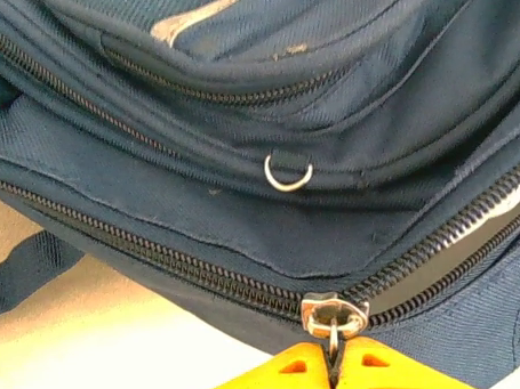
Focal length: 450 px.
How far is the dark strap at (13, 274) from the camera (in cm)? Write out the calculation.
Physical size: about 1.8 cm
Opposite edges: (5, 260), (28, 296)
Size in pixels = sqrt((28 - 5)^2 + (296 - 260)^2) = 43 px
Distance from the camera = focal length * physical size / size in pixels = 450 * 1.8 / 43 = 18.8 cm
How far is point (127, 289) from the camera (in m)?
0.22
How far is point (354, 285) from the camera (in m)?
0.10
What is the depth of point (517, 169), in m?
0.10
